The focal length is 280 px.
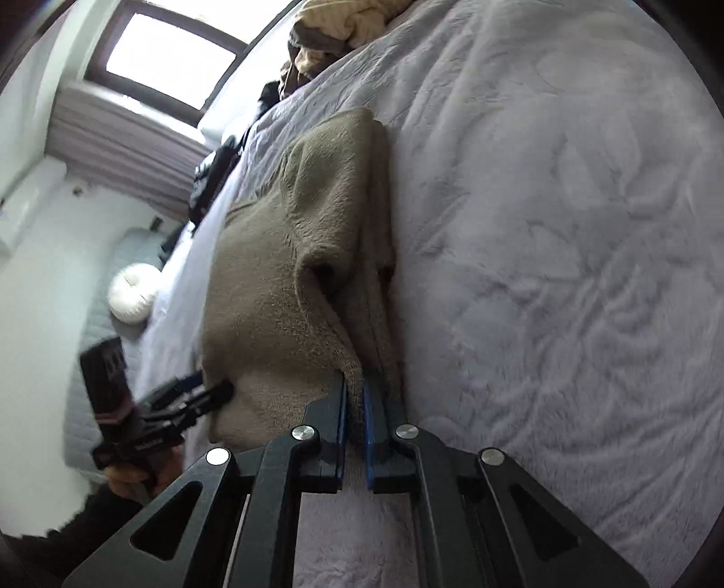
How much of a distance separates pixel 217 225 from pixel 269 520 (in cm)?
68.1

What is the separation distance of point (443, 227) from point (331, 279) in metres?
0.062

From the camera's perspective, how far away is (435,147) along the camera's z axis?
0.136 meters

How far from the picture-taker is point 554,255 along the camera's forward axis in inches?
2.68

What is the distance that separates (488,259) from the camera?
89 mm

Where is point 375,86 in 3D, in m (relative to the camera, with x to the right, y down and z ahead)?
(0.022, -0.236, 0.227)

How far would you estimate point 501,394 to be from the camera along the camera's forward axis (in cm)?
7.0

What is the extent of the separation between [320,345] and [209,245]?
1.884ft

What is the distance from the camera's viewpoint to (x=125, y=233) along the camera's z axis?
144.5 centimetres

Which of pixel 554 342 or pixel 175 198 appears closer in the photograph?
pixel 554 342

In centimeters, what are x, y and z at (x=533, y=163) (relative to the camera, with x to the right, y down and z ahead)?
(6.8, -5.6, 8.0)

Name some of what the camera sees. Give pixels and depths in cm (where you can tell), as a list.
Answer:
- round white cushion (134, 291): 117.3 cm
- grey pleated curtain (126, 149)
- window (172, 59)
- grey quilted mat (118, 253): 132.3 cm

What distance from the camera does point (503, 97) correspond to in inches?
3.84

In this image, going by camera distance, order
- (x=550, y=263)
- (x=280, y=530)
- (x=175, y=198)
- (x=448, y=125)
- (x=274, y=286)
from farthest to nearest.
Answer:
1. (x=175, y=198)
2. (x=274, y=286)
3. (x=448, y=125)
4. (x=550, y=263)
5. (x=280, y=530)

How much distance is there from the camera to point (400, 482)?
0.067 m

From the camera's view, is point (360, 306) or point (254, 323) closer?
point (360, 306)

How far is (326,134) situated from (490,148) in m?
0.148

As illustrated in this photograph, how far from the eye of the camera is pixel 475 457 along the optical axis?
6.9cm
